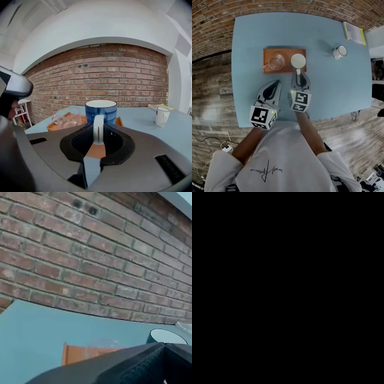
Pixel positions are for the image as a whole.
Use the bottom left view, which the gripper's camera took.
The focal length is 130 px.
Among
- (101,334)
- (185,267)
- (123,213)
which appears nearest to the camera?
(101,334)

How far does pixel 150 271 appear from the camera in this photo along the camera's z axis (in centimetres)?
62.0

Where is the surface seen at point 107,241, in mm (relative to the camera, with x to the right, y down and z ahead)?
(39, -201, 566)

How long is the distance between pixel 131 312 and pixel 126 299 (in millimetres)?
79

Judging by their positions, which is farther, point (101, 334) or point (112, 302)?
point (112, 302)

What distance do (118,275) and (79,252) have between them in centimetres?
19.6

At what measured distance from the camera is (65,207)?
0.52 m

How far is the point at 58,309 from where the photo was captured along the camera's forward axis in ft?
2.00

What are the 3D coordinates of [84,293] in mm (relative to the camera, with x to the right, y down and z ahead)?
(-52, 26, 608)

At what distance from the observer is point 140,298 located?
648 mm

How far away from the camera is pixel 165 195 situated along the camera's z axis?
467 millimetres

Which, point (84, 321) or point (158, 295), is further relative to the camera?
point (158, 295)

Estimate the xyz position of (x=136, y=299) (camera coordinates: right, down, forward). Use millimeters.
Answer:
(198, 59, 646)

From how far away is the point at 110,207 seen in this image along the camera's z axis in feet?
1.74

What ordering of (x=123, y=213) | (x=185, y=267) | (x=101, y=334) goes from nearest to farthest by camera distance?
1. (x=101, y=334)
2. (x=123, y=213)
3. (x=185, y=267)

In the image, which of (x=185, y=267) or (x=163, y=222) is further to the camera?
(x=185, y=267)

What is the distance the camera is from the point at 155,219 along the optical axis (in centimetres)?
55.8

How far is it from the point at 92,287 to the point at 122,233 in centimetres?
27.6

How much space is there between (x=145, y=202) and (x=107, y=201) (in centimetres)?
18.7

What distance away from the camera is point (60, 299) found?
0.60m

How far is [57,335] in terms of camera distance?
43.4 cm

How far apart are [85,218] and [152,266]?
1.272 ft

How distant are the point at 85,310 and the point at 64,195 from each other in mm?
499
